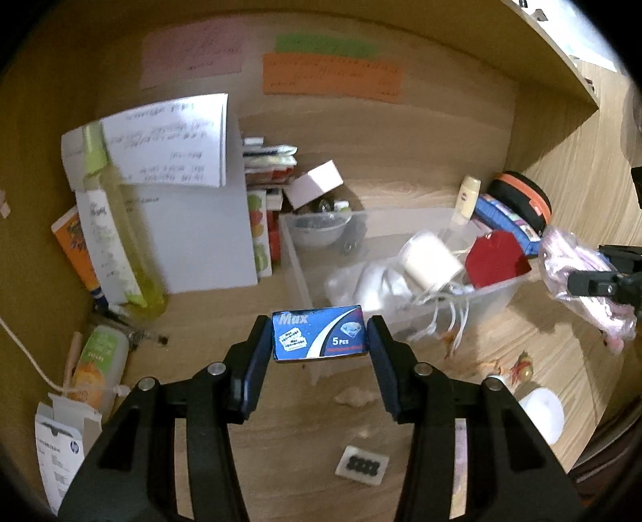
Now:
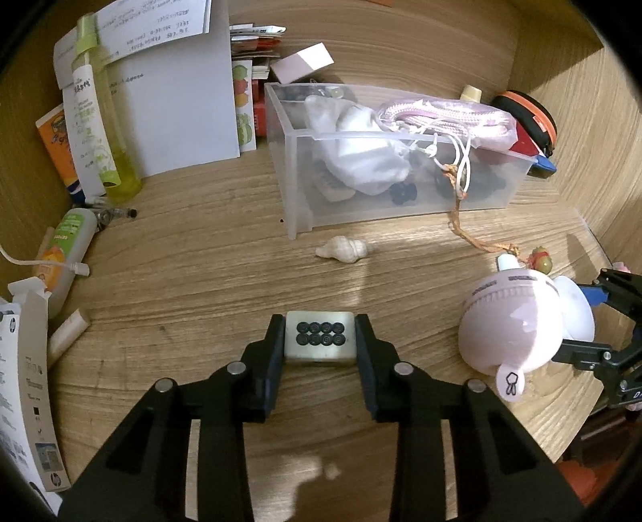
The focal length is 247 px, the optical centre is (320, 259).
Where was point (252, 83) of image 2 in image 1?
[267, 213]
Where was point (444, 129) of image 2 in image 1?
[445, 293]
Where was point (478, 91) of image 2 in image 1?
[477, 183]
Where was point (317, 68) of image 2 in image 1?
[327, 190]
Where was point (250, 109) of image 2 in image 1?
[265, 237]
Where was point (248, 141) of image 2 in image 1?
[264, 268]
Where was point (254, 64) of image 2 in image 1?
[268, 194]
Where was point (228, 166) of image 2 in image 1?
[247, 293]
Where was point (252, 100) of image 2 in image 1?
[267, 229]
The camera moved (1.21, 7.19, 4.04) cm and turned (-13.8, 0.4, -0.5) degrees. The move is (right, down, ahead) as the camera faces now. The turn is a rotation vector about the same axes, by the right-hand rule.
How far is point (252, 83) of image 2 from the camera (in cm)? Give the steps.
Same point in image 1: (267, 213)
Lens distortion: too large to triangulate
Depth ≈ 20.4 cm
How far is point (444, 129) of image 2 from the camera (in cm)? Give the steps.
Same point in image 1: (445, 293)
Lens distortion: too large to triangulate
Depth ≈ 13.7 cm
